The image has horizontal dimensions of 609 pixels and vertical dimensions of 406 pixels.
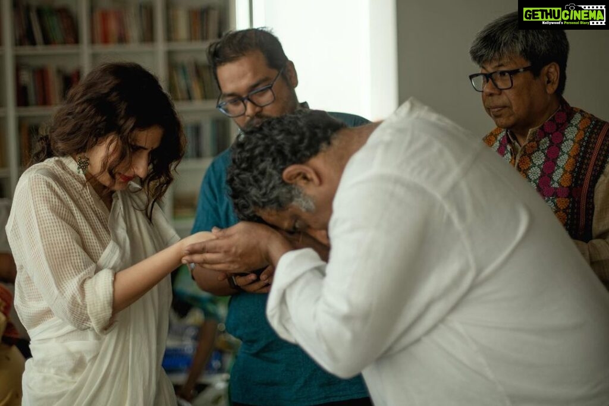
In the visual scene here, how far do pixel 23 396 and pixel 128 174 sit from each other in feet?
1.85

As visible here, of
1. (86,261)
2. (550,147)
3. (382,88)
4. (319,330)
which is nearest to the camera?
(319,330)

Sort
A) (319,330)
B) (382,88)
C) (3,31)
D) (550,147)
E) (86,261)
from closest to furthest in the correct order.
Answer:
(319,330)
(86,261)
(550,147)
(382,88)
(3,31)

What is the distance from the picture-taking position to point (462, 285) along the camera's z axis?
1.03 m

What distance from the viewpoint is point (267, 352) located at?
1.71 m

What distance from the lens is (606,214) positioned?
1.83 meters

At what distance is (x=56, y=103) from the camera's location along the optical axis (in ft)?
15.5

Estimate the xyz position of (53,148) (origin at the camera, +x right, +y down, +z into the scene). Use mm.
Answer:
(-594, -128, 1614)

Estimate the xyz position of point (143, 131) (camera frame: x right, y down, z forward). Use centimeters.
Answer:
(-37, -17, 158)

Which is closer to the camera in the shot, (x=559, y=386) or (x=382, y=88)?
(x=559, y=386)

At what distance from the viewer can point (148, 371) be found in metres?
1.58

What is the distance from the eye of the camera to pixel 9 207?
12.6ft

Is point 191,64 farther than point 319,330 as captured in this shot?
Yes

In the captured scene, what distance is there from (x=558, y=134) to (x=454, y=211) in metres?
1.11

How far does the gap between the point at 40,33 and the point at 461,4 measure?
2.94 meters

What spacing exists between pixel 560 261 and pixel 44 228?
3.31 feet

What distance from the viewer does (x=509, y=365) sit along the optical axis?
108 cm

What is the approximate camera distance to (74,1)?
474cm

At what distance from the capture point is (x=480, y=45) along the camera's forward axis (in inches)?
81.7

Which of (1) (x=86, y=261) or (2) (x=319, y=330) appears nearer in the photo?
(2) (x=319, y=330)

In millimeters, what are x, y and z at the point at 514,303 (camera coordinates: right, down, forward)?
(325, 155, 1056)

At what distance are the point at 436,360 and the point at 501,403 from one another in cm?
13

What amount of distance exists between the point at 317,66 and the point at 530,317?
2.90 meters
